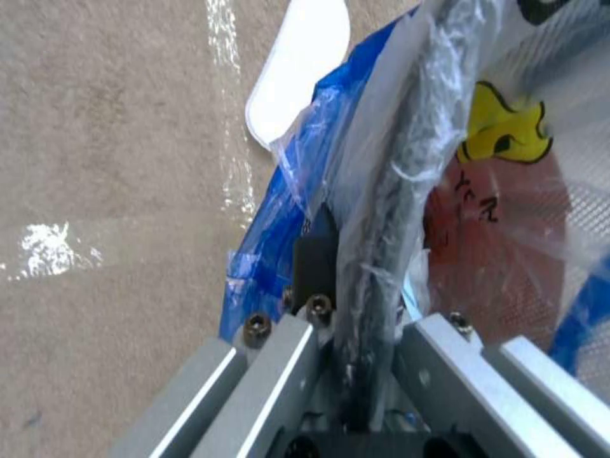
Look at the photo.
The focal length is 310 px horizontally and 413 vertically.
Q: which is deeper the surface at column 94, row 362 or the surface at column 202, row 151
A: The surface at column 202, row 151.
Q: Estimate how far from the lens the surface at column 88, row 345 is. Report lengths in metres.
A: Roughly 0.332 m.
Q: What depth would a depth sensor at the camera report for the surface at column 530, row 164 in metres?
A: Roughly 0.169 m.
